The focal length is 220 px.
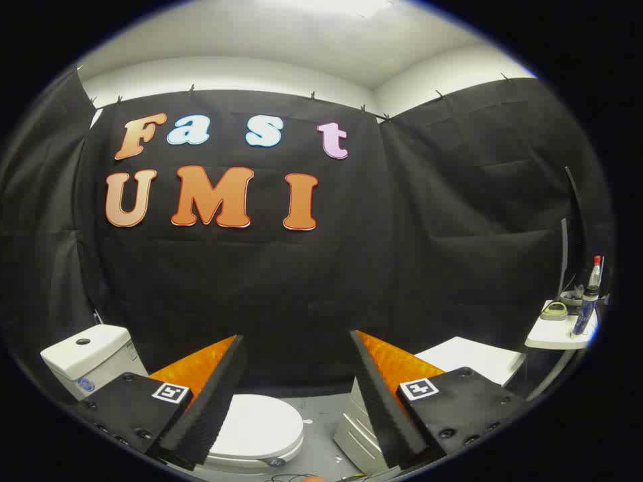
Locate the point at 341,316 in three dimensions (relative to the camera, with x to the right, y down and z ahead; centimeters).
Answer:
(12.1, 47.7, 115.2)

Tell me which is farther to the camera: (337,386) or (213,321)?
(337,386)

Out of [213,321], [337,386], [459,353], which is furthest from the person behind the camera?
[337,386]

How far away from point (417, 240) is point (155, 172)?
1.543 metres

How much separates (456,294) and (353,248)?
2.166 ft

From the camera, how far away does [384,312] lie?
125.9cm

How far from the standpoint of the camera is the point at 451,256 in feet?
3.418

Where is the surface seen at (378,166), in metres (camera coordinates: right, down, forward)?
(0.387, -0.571, 1.360)

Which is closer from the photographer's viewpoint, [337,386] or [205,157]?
[205,157]

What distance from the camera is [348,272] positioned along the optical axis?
119.1 centimetres

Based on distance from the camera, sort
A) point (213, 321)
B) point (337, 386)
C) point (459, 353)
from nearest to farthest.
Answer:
point (459, 353) < point (213, 321) < point (337, 386)

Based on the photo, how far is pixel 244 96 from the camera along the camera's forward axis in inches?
40.90

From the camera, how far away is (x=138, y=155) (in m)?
0.779

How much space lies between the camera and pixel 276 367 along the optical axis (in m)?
0.996

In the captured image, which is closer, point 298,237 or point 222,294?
point 222,294

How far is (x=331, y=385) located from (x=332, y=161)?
62.74 inches

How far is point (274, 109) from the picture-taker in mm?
1114

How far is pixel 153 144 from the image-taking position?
81.5 cm

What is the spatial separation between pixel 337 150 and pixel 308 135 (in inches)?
8.31

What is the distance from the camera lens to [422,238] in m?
1.226

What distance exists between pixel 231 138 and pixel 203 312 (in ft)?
3.430

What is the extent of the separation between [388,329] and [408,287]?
33.7 cm

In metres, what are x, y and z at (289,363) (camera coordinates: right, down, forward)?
(-0.161, 0.771, 1.023)
